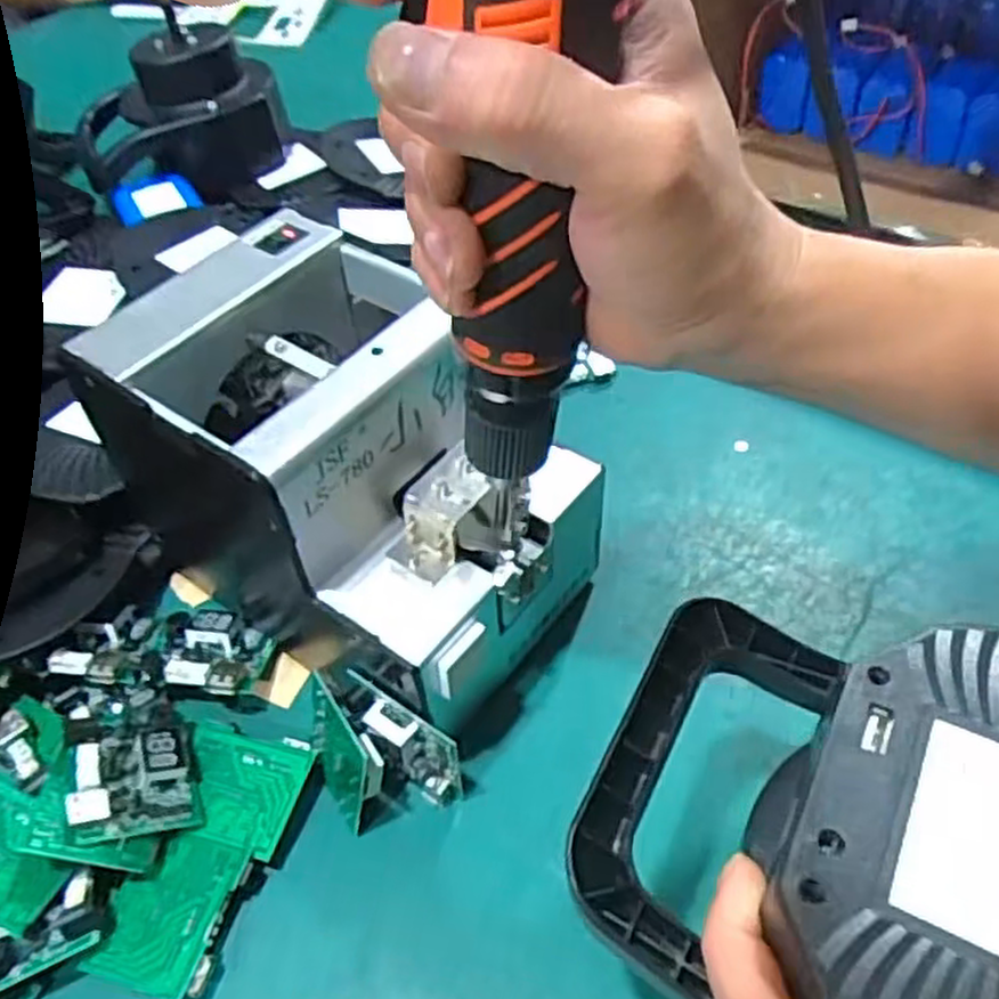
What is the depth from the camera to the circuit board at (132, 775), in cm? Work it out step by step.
Edges: (63, 798), (199, 799)
Real span across the line of sight ≈ 5.4 cm
Span in the image = √((199 - 63)² + (799 - 798)²) = 136 px
Focal length ≈ 880 px
Distance = focal length · real span / span in the image = 880 · 5.4 / 136 = 34.9 cm
